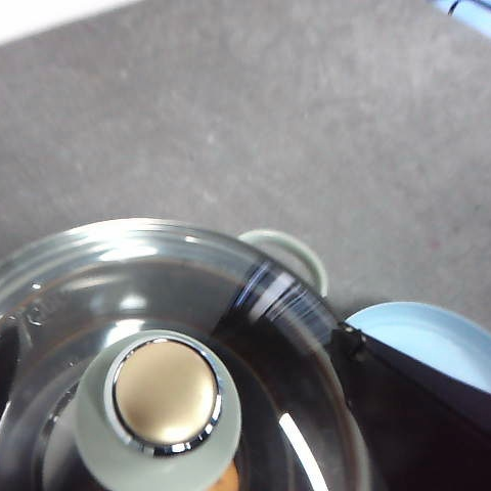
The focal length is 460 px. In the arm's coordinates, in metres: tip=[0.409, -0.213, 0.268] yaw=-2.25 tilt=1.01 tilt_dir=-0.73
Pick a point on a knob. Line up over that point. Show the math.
Knob: at (162, 393)
Going straight down, the gripper lands at: (164, 405)
Offset right in the image ≈ -0.001 m
Offset up in the image ≈ 0.004 m
Image right, in the arm's axes = (cos(yaw), sin(yaw)) = (cos(-2.25), sin(-2.25)) = (-0.628, -0.778)
Image up, in the arm's axes = (-sin(yaw), cos(yaw)) = (0.778, -0.628)
Move = offset right × image right + offset up × image up = -0.001 × (-0.628, -0.778) + 0.004 × (0.778, -0.628) = (0.004, -0.002) m
Target = tip + move = (0.409, -0.213) + (0.004, -0.002) = (0.413, -0.215) m
Distance to move = √(0.004² + (-0.002)²) = 0.004 m
Lined up to begin with (within 0.02 m)? 0.004 < 0.02, so yes
